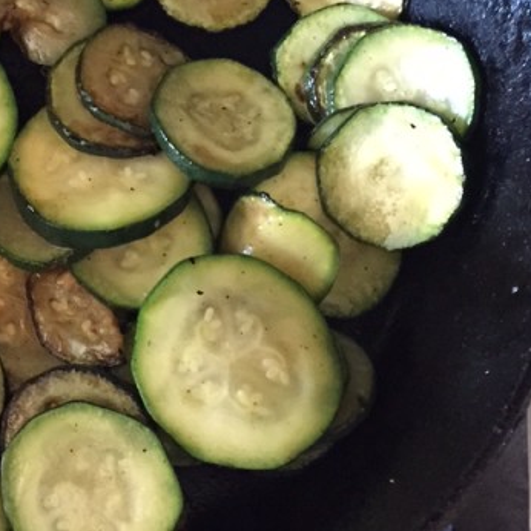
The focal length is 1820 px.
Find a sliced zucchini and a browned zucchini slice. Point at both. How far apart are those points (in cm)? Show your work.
Sliced zucchini: at (235, 362), depth: about 53.7 cm
Browned zucchini slice: at (39, 5), depth: about 59.1 cm
Offset across the image: about 12.2 cm
Depth offset = 59.1 - 53.7 = 5.4 cm
Straight-line distance = sqrt(offset across the image^2 + depth offset^2) = sqrt(12.2^2 + 5.4^2) = 13.3 cm
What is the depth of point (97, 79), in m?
0.576
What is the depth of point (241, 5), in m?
0.606
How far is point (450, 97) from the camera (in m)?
0.558
